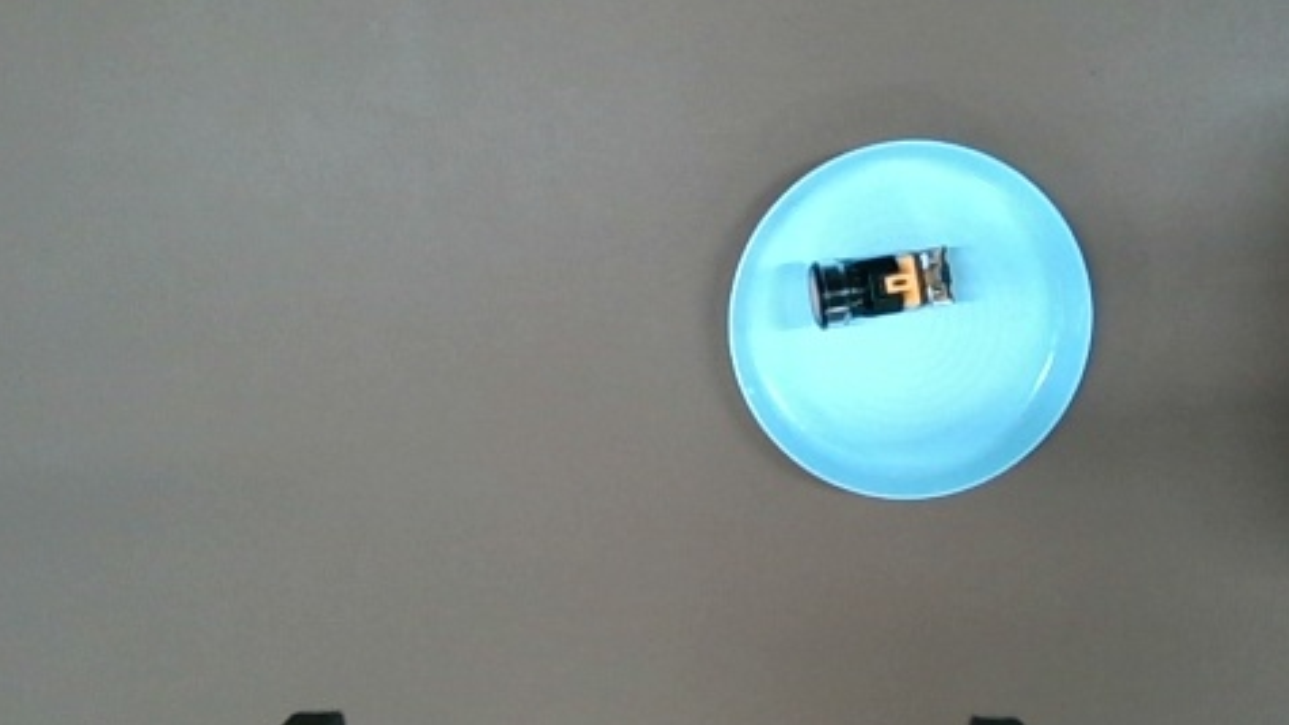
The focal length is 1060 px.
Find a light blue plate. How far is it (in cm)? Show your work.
Pixel: (915, 405)
Edges: (731, 320), (1092, 320)
Apparent size = 1092 − 731 = 361 px
Physical size ≈ 18.6 cm
Distance = focal length × physical size ÷ apparent size = 1060 × 18.6 ÷ 361 = 54.6 cm
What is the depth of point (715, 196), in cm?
55.1
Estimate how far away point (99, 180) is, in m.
0.563
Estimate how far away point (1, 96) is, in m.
0.557
